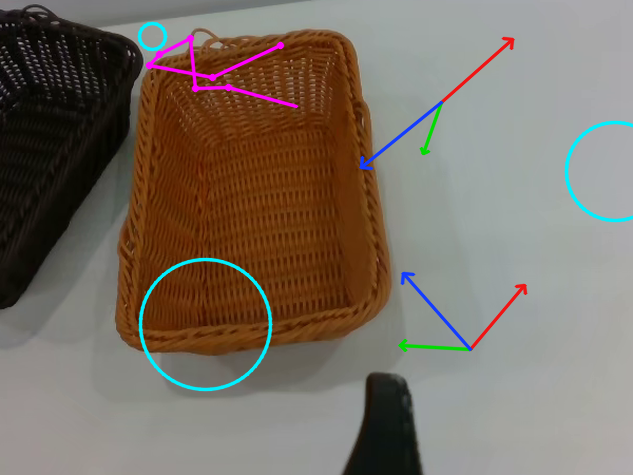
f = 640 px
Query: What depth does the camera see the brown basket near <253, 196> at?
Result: 23.1 inches
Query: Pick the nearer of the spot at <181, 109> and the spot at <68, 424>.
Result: the spot at <68, 424>
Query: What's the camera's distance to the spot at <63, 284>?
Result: 22.5 inches
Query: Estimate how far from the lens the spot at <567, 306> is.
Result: 19.5 inches
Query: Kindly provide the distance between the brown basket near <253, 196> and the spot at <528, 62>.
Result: 11.7 inches
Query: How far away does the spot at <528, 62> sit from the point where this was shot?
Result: 24.8 inches
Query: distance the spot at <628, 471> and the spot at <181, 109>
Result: 18.2 inches
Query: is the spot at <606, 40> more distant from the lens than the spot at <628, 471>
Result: yes
